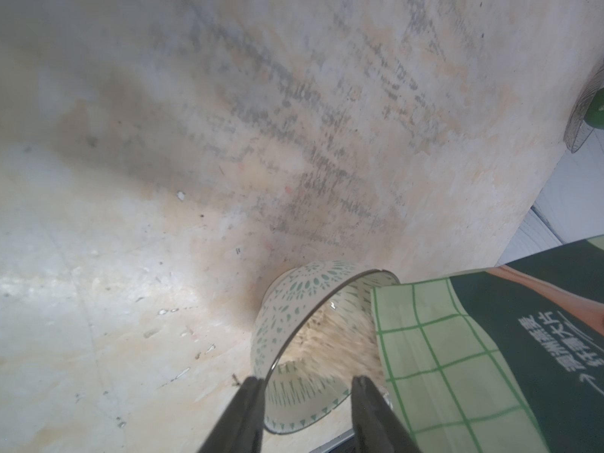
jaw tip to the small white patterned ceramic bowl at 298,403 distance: 104mm
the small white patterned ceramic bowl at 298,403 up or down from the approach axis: down
